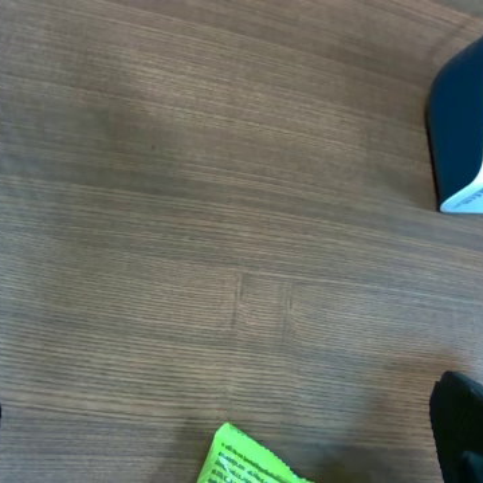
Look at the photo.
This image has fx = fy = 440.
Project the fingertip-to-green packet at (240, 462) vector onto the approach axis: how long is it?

9.6 cm

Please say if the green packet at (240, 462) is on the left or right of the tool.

right

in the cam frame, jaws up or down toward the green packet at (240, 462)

down

